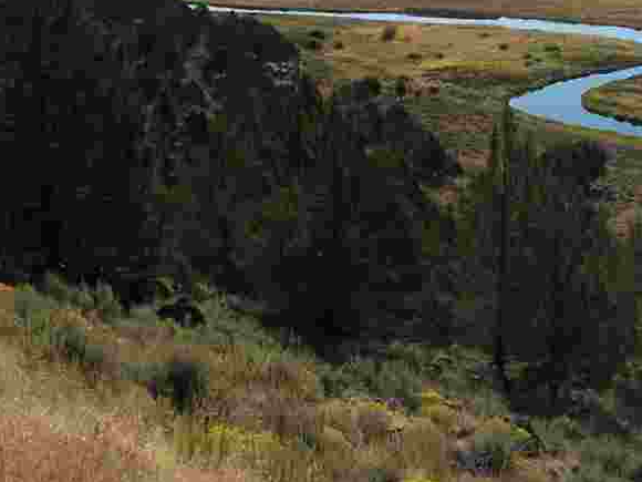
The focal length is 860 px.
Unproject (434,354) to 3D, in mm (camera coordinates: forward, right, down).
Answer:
(25035, 3253, 3220)

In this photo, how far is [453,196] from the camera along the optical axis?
5027 cm

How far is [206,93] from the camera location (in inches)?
1782

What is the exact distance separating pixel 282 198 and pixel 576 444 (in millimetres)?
15051

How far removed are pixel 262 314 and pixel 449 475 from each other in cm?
1383

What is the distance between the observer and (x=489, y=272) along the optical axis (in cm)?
2791

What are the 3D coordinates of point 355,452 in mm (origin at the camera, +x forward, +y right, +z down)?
(11114, 440, 2664)

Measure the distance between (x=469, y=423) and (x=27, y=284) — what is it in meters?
7.98

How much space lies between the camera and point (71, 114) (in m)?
20.6

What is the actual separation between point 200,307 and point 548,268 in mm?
11380

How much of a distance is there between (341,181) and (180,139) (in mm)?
15166

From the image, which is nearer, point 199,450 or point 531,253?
point 199,450

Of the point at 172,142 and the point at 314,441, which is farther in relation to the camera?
the point at 172,142

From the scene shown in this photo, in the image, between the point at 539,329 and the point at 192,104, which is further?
the point at 192,104

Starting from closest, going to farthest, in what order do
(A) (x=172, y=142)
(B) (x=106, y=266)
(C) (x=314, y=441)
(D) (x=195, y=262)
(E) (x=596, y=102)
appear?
(C) (x=314, y=441) → (B) (x=106, y=266) → (D) (x=195, y=262) → (A) (x=172, y=142) → (E) (x=596, y=102)

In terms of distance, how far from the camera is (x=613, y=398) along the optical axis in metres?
26.8

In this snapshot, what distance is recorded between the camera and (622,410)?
25366mm

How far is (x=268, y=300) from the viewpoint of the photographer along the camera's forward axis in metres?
26.2

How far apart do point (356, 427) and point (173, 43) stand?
4049cm

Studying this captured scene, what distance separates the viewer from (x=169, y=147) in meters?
38.2

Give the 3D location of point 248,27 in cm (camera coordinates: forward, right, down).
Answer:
(6020, -514, -1513)

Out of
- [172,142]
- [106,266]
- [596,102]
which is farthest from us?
[596,102]

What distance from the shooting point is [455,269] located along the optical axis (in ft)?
96.3
